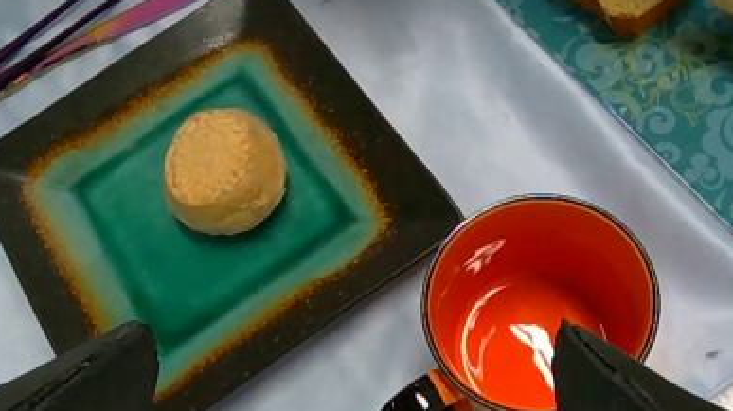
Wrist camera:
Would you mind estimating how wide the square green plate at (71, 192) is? 21.2 cm
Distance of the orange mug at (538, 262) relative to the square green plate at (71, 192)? 26.4 cm
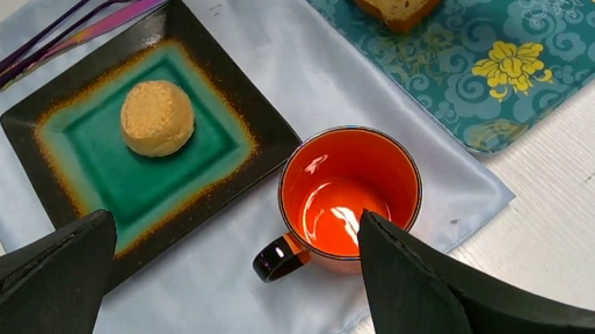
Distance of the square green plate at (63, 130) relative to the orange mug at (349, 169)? 26.6 cm
